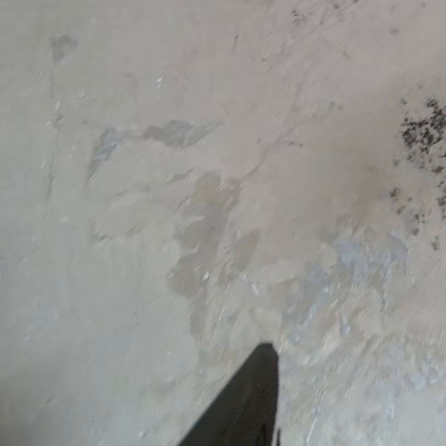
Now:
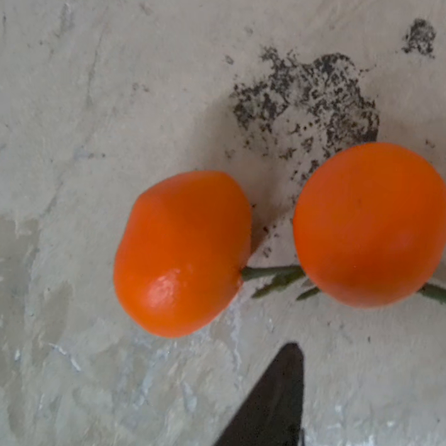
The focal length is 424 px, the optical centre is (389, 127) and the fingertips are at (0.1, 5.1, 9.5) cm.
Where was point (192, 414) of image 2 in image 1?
[345, 338]
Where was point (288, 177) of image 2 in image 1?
[436, 185]
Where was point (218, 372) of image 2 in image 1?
[369, 310]
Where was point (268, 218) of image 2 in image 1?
[419, 209]
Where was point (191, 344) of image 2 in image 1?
[351, 287]
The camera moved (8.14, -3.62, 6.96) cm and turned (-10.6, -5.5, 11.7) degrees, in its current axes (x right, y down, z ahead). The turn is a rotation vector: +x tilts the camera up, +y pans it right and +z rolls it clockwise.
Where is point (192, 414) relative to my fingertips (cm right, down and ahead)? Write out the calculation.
Match in image 1: (345, 338)
Lens distortion: small
Without the rotation = (345, 338) rotated by (10.6, 5.5, -11.7) degrees = (420, 248)
Parallax in x = 420 - 192 = 228 px
Pixels from centre = 420 - 389 = 31 px
Depth = (focal length * move right - pixels from centre * move ahead) / parallax = (424 * 8.14 - 31 * 6.96) / 228 = (3451.36 - 215.76) / 228 = 3235.6 / 228 = 14.2 cm
Right of the camera ≈ -6.6 cm
Down from the camera ≈ 9.0 cm
From the fingertips = (right, down, depth) - fingertips = (-6.6, 9.0, 14.2) - (0.1, 5.1, 9.5) = (-6.7, 3.9, 4.7) cm
Between the fingers? no
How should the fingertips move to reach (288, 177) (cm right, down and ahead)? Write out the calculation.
Match in image 1: (436, 185)
Lens distortion: small
Without the rotation = (436, 185) rotated by (10.6, 5.5, -11.7) degrees = (480, 92)
Parallax in x = 480 - 288 = 192 px
Pixels from centre = 480 - 389 = 91 px
Depth = (focal length * move right - pixels from centre * move ahead) / parallax = (424 * 8.14 - 91 * 6.96) / 192 = (3451.36 - 633.36) / 192 = 2818 / 192 = 14.7 cm
Right of the camera = (x - centre x) * depth / focal length = (288 - 389) * 14.7 / 424 = -3.5 cm
Down from the camera = (y - centre y) * depth / focal length = (177 - 127) * 14.7 / 424 = 1.7 cm
From the fingertips = (right, down, depth) - fingertips = (-3.5, 1.7, 14.7) - (0.1, 5.1, 9.5) = (-3.6, -3.4, 5.2) cm
Between the fingers? no
